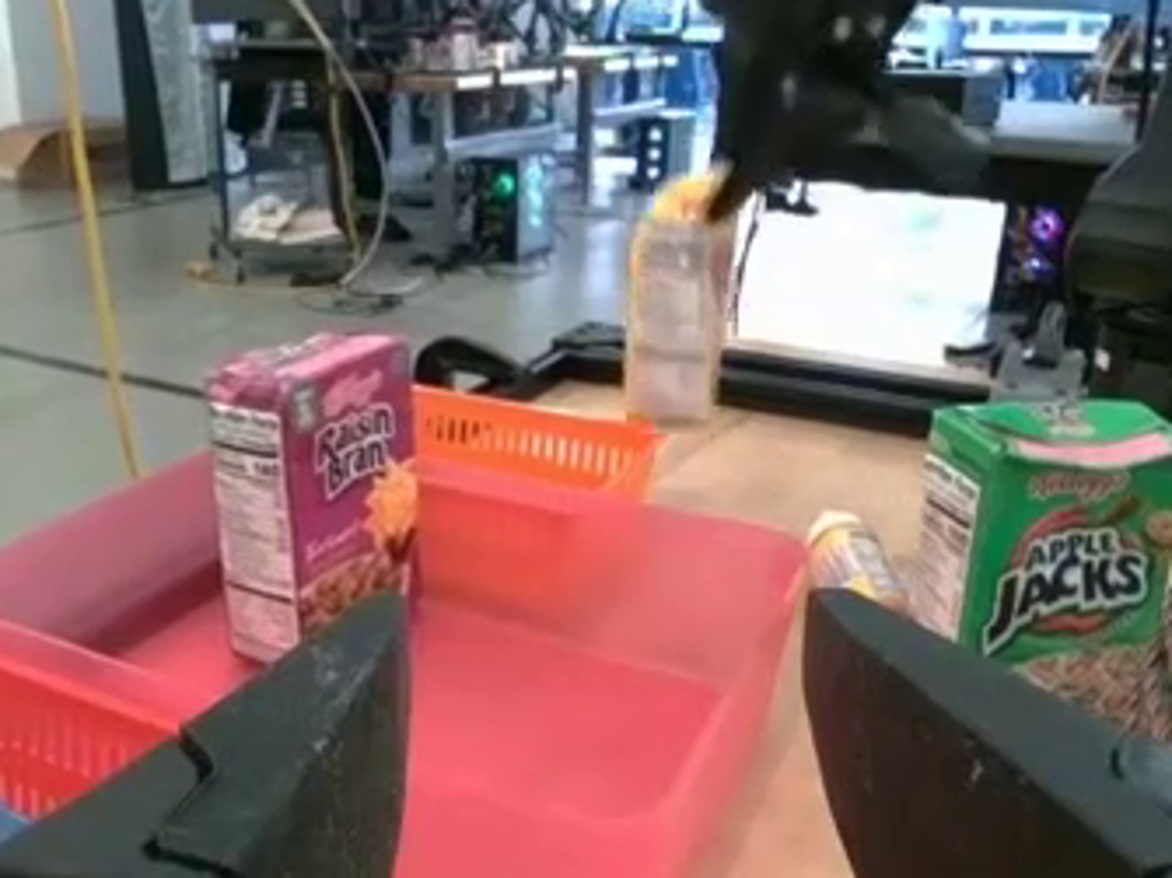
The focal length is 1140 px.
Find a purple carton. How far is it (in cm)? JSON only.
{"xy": [313, 491], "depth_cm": 40.2}
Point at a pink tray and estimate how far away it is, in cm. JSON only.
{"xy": [554, 736], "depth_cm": 40.5}
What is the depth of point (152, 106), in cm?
549.7
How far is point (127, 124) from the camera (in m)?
5.55
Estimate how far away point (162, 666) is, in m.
0.44
